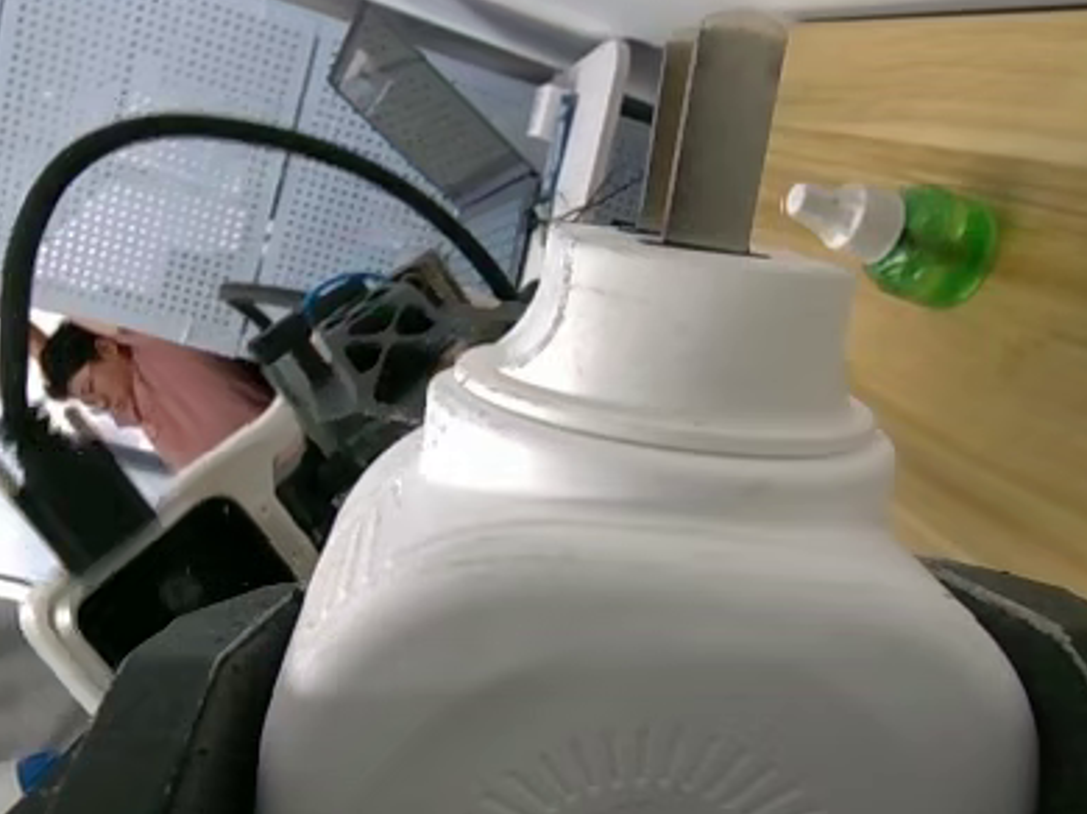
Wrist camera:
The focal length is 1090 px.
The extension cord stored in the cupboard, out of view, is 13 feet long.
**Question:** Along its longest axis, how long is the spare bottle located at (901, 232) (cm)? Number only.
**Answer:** 8.4

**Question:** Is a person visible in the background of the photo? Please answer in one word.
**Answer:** Yes

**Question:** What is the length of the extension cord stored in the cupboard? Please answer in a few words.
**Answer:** 13 feet

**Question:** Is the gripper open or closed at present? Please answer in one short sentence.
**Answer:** The gripper is partly open, with its dark jaws on either side of a white object.

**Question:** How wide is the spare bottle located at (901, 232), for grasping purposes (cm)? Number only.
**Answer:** 3.7

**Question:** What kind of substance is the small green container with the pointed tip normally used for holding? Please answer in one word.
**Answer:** Liquid

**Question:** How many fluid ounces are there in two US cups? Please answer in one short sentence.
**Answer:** There are 16 US fluid ounces in two US cups.

